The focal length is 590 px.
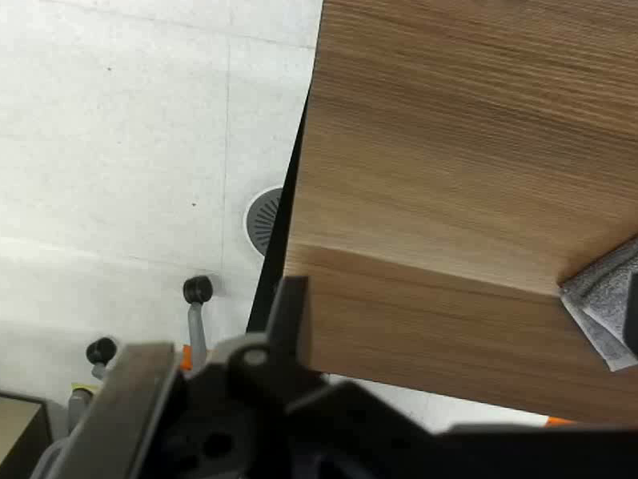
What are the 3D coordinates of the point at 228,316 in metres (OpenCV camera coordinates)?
(-0.316, 0.274, 2.124)

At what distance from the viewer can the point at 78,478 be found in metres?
0.09

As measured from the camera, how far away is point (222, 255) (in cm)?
197.1

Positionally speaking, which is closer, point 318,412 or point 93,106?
point 318,412

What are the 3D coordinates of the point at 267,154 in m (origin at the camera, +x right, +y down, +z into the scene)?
(-0.146, -0.246, 1.728)

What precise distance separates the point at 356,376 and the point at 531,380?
202mm

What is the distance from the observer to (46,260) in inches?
83.45

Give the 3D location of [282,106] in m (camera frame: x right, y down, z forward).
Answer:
(-0.097, -0.367, 1.630)

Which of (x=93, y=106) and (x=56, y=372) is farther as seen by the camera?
(x=56, y=372)

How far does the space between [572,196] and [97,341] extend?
212.6cm

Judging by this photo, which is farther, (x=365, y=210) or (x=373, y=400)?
(x=365, y=210)

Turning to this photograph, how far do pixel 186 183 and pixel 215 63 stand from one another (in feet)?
1.33

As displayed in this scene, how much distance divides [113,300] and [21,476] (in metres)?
1.27

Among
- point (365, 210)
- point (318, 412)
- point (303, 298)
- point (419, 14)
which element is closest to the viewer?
point (318, 412)

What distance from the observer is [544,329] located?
1.999ft

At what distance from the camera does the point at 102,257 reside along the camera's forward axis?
6.792ft

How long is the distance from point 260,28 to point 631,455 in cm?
155.4

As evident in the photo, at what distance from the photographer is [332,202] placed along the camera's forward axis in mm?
572

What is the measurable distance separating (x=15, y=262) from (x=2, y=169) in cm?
37.4

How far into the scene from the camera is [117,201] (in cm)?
192.1

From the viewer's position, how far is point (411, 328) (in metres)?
0.64

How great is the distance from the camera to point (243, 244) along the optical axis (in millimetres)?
1933

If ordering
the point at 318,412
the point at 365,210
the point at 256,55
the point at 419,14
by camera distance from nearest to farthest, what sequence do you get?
the point at 318,412 < the point at 419,14 < the point at 365,210 < the point at 256,55
